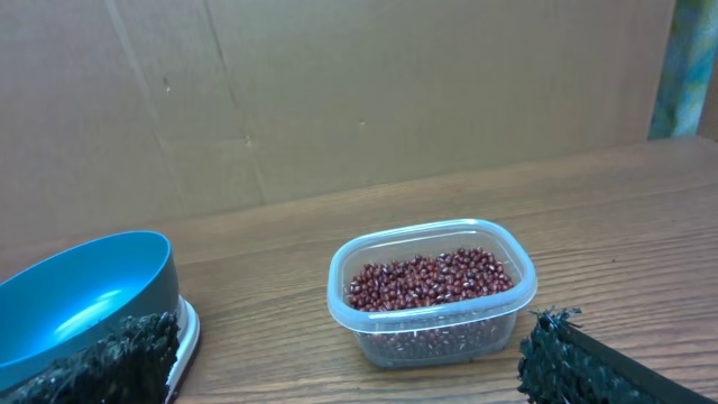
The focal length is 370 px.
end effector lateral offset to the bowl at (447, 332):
right: 6.5 cm
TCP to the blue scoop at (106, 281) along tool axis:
23.9 cm
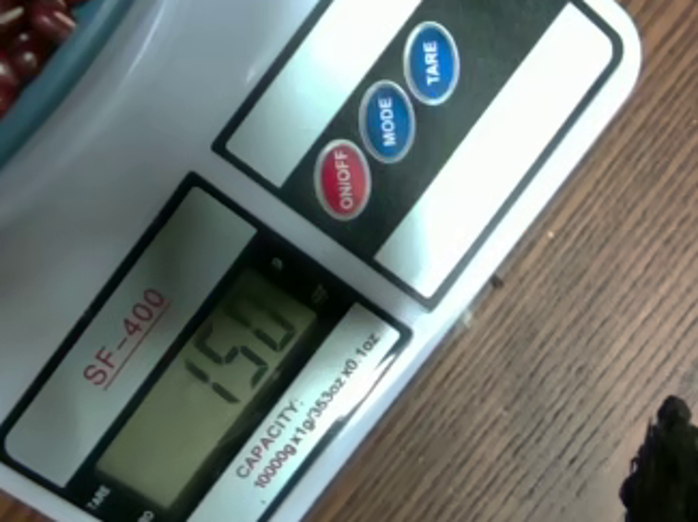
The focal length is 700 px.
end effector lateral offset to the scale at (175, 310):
left: 2.7 cm
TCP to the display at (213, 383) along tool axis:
3.9 cm
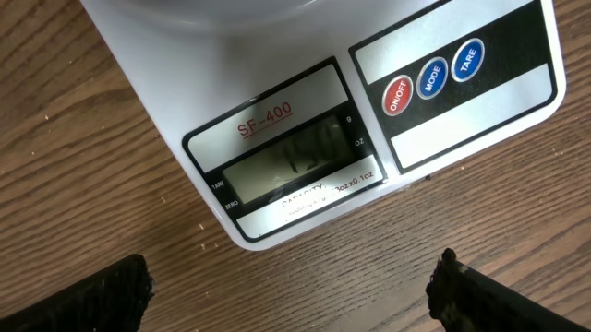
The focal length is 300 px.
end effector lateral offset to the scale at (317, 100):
right: 0.9 cm
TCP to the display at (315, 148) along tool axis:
4.2 cm
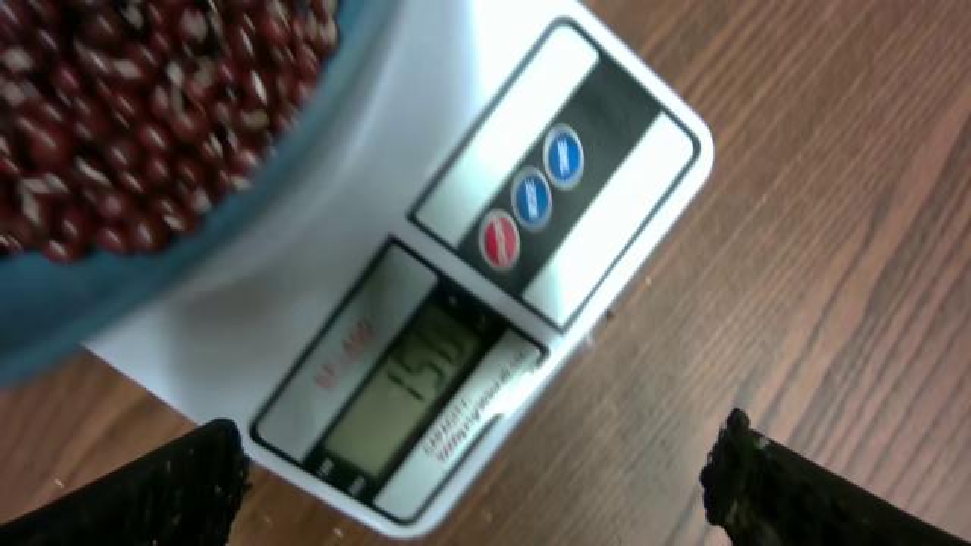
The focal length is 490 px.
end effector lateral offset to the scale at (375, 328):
left: 3.0 cm
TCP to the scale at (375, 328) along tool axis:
4.3 cm
